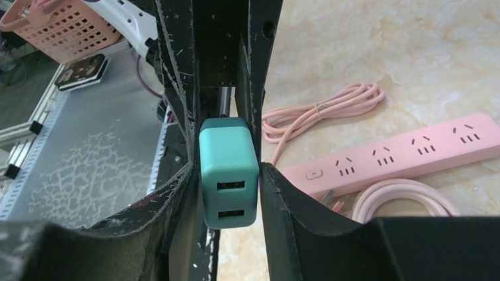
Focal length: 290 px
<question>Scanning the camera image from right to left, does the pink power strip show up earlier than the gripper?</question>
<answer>yes</answer>
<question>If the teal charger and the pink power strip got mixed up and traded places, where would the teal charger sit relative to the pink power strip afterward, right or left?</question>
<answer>right</answer>
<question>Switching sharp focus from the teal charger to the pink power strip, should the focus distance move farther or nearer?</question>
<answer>farther</answer>
